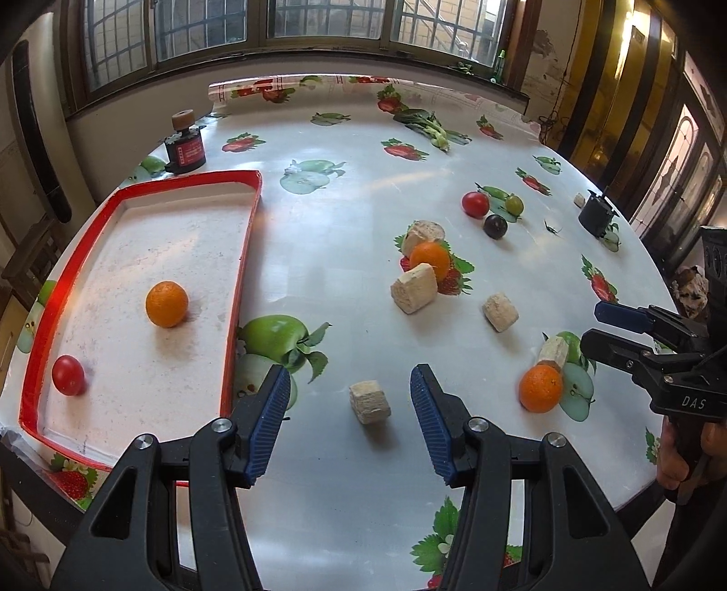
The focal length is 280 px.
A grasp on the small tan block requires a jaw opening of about 2.0 cm.
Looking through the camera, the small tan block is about 15.0 cm away.
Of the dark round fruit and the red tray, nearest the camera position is the red tray.
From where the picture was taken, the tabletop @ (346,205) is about 29.2 cm away.
